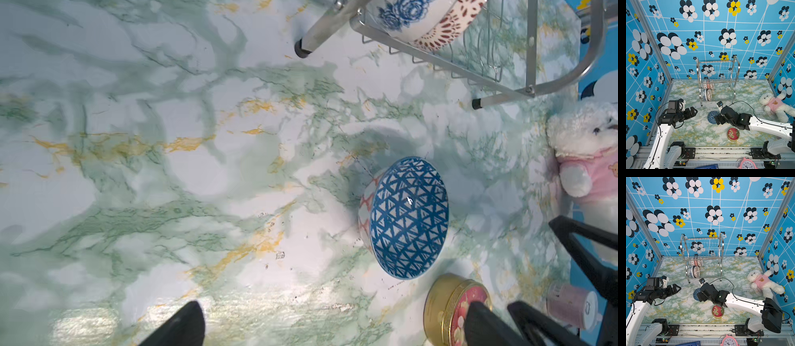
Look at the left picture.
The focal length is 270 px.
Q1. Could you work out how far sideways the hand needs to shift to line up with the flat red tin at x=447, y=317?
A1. 15.0 centimeters right

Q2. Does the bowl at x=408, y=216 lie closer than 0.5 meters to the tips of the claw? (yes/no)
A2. yes

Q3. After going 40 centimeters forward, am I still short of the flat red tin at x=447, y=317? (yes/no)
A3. no

